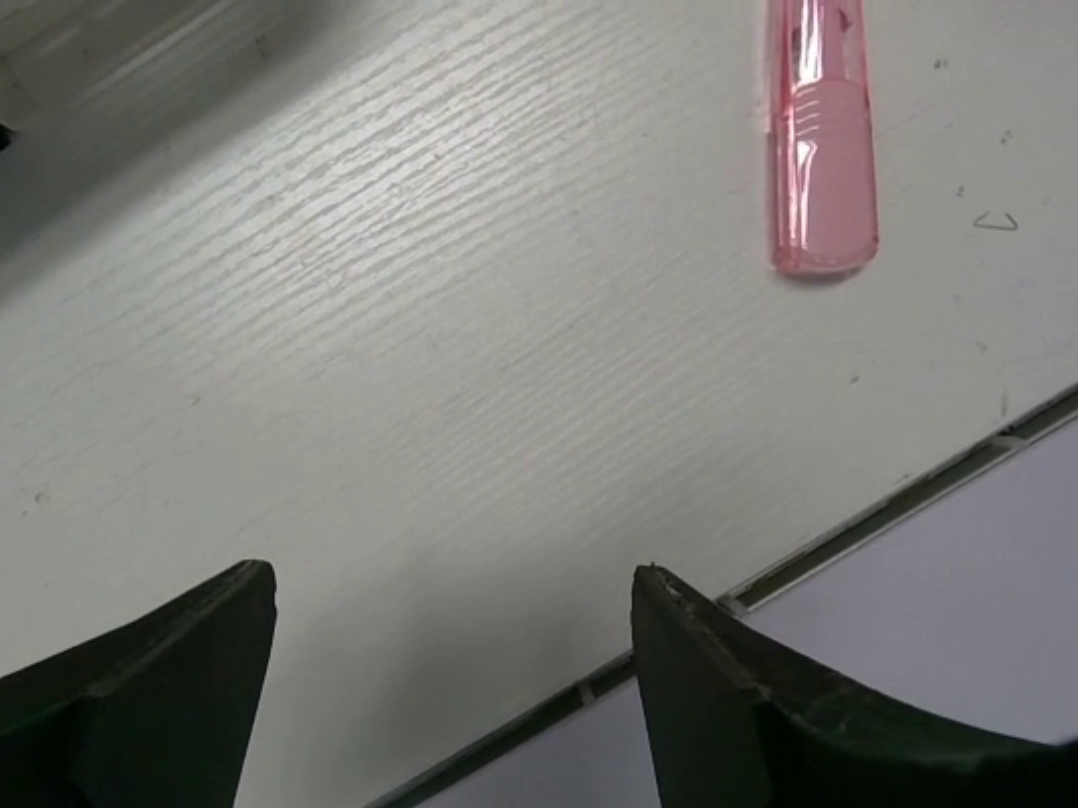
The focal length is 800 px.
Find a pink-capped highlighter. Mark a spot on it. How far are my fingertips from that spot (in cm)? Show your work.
Where the fingertips would meet: pixel (448, 582), depth: about 14.9 cm
Pink-capped highlighter: pixel (822, 140), depth: about 21.0 cm
Forward = object depth - fingertip depth = 21.0 - 14.9 = 6.1 cm
Right of the fingertips: about 9.8 cm
Down from the fingertips: about -11.1 cm
Straight-line distance = sqrt(forward^2 + right^2 + down^2) = sqrt(6.1^2 + 9.8^2 + (-11.1)^2) = 16.0 cm
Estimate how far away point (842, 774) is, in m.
0.062
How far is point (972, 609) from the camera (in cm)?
24.0
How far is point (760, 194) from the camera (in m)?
0.223
